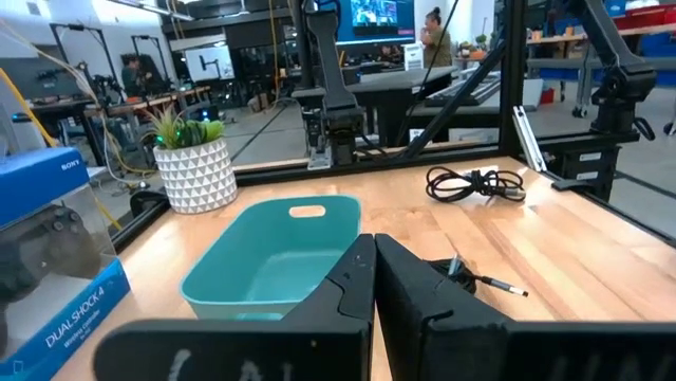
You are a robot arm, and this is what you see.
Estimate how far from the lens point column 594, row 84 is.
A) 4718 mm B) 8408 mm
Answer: A)
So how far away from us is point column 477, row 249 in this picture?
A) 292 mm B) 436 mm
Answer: B)
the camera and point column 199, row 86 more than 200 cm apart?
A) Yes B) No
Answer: A)
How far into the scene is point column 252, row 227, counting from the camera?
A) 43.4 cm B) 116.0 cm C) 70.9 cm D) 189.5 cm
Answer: A)
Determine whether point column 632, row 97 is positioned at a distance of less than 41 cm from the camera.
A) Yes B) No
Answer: B)
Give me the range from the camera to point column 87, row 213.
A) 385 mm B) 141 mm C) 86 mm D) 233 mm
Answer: A)
